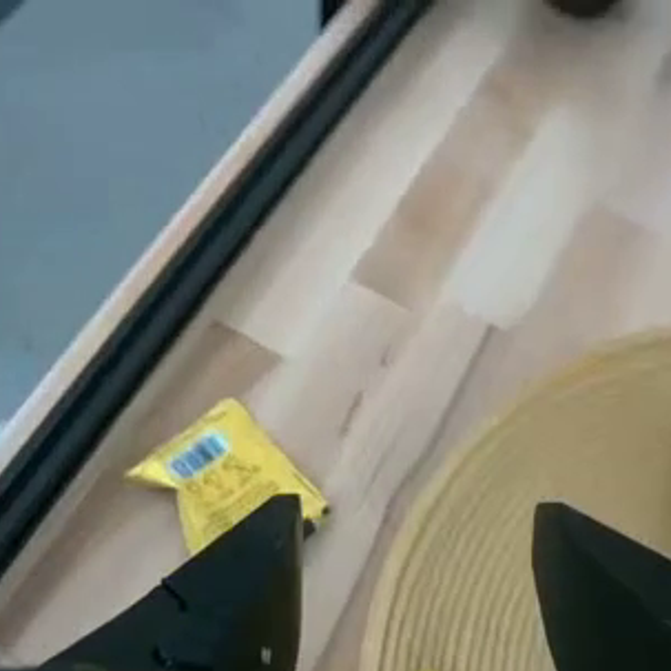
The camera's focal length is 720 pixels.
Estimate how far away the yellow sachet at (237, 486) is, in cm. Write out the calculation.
Real size ≈ 5.5 cm
Edge pixels: (183, 529), (282, 451)
Size in the image = √((282 − 183)² + (529 − 451)²) = 126 px
Distance = focal length × real size ÷ size in the image = 720 × 5.5 ÷ 126 = 31.4 cm
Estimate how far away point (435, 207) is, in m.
0.381
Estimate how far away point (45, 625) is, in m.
0.295
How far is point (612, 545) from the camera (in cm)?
8.8
